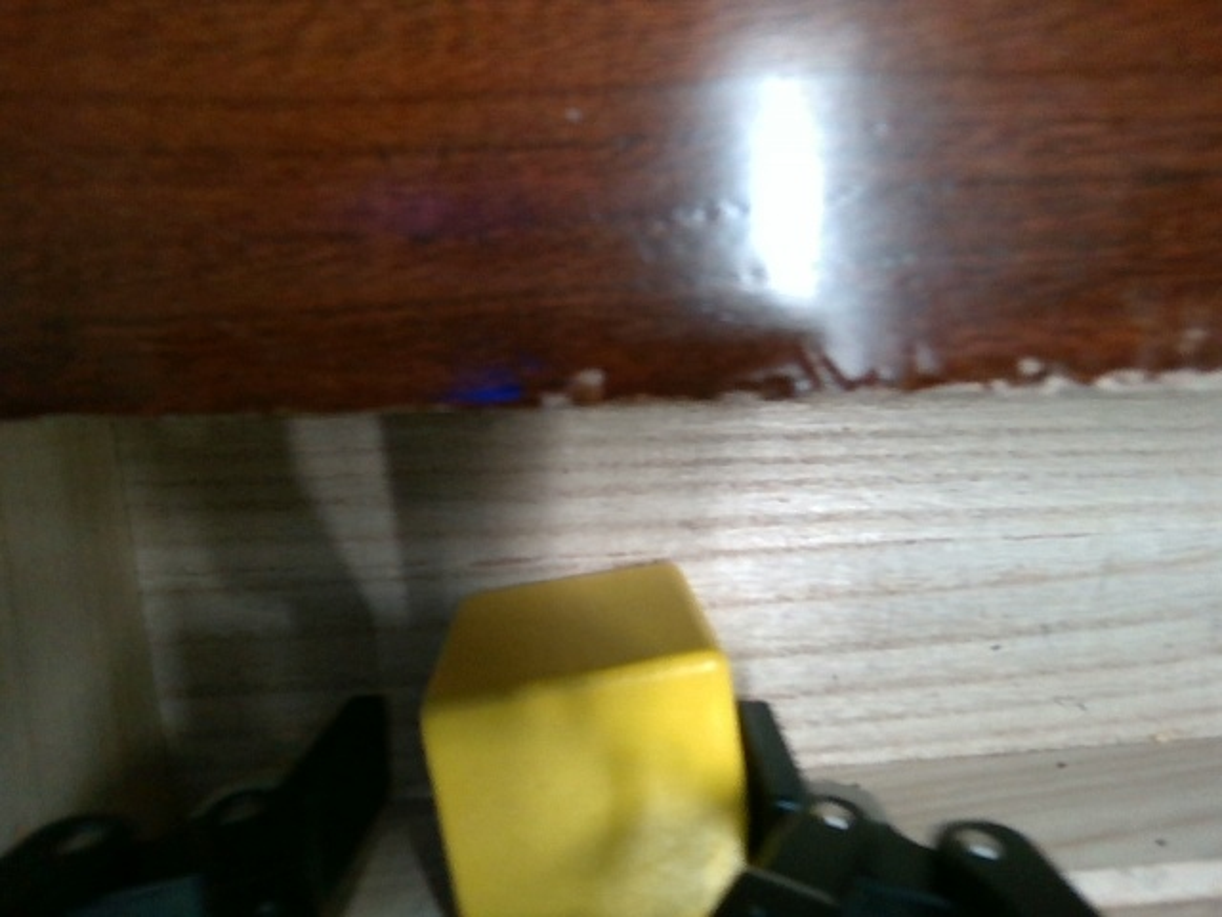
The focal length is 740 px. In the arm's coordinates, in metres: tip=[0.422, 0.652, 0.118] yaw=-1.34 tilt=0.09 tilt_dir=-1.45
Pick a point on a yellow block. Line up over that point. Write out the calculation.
Yellow block: at (585, 755)
Spot straight below the gripper: (567, 730)
Gap right in the image ≈ 0.001 m
Gap up in the image ≈ 0.019 m (as if seen from straight overhead; perspective puts the point's pixel below the landing spot)
Image right, in the arm's axes = (cos(yaw), sin(yaw)) = (cos(-1.34), sin(-1.34)) = (0.229, -0.973)
Image up, in the arm's axes = (-sin(yaw), cos(yaw)) = (0.973, 0.229)
Move = gap right * image right + gap up * image up = 0.001 * (0.229, -0.973) + 0.019 * (0.973, 0.229) = (0.019, 0.003) m
New position = tip + move = (0.422, 0.652) + (0.019, 0.003) = (0.441, 0.655) m
Distance to move = sqrt(0.019^2 + 0.003^2) = 0.019 m
Lined up to begin with (within 0.02 m)? 0.019 < 0.02, so yes
